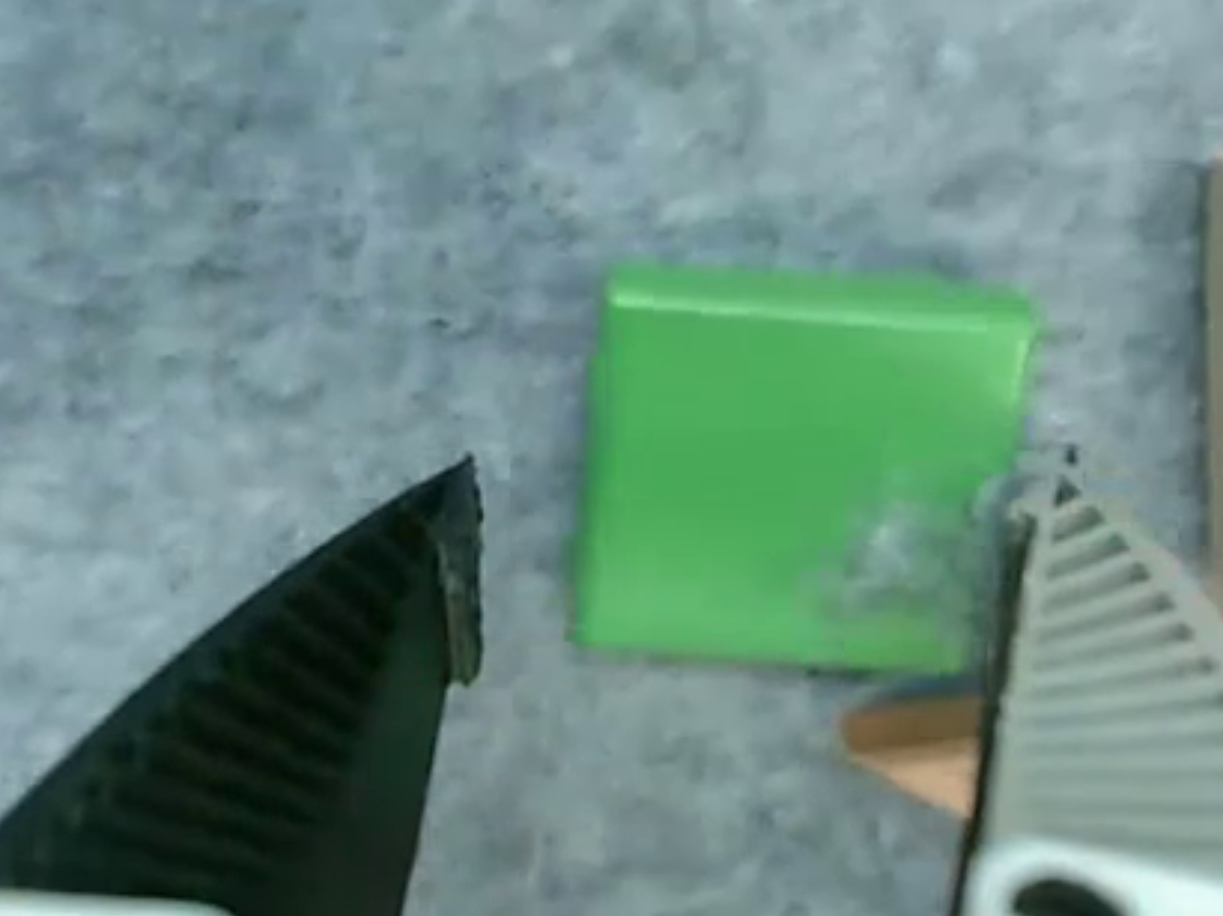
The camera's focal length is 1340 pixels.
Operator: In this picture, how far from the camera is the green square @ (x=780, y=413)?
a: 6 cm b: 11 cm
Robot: b: 11 cm
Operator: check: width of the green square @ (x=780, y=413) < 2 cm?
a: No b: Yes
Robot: a: No
